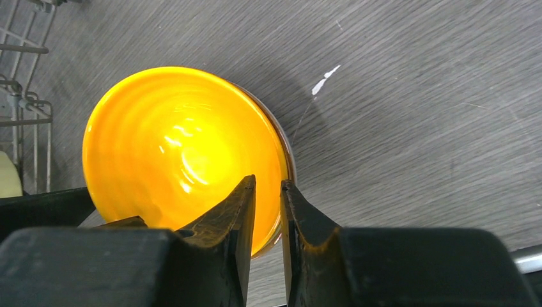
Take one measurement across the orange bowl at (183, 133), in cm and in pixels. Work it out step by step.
True size ≈ 12.7 cm
Edge pixels: (86, 129), (293, 179)
Apparent size = √((293 − 86)² + (179 − 129)²) = 213 px
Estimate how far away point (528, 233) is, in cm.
16.5
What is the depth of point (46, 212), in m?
0.186
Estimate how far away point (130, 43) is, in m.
0.260
